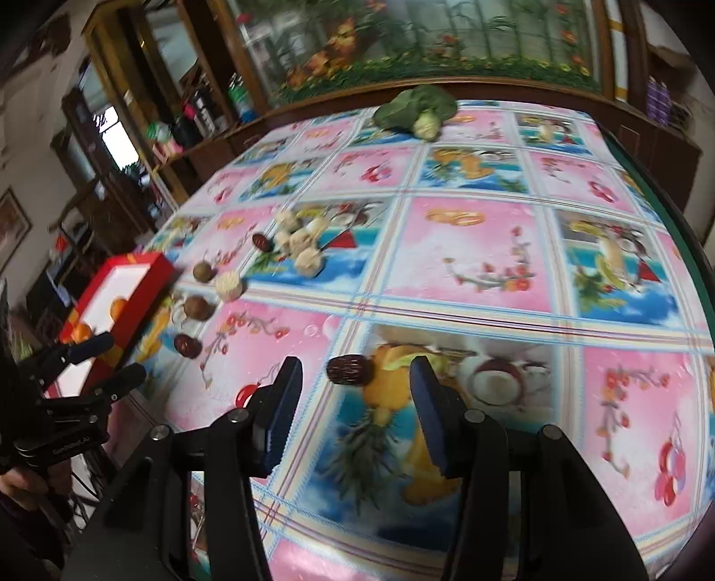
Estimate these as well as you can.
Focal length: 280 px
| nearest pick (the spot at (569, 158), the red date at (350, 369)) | The red date at (350, 369). |
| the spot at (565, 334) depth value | 13.9 centimetres. |
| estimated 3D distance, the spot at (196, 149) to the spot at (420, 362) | 187.0 centimetres. |
